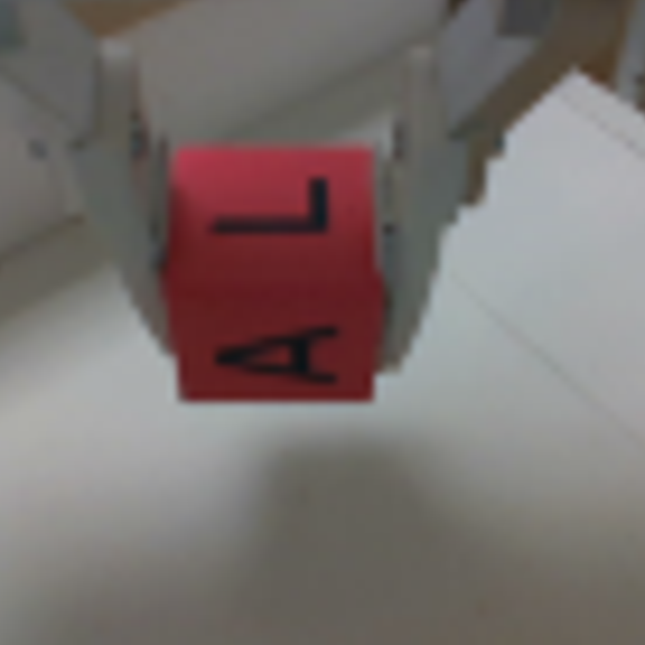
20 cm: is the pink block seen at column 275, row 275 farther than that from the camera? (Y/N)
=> N
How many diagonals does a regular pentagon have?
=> Five
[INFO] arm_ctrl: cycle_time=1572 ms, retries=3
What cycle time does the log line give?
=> The log line gives a cycle time of 1572 ms.
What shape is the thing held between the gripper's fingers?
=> It is a block shaped roughly like a cube.
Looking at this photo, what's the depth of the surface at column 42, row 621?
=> 21.8 cm
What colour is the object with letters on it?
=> Pinkish red
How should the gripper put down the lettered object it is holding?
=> Keep a steady grip on both sides and lower it gently onto the surface before letting go.
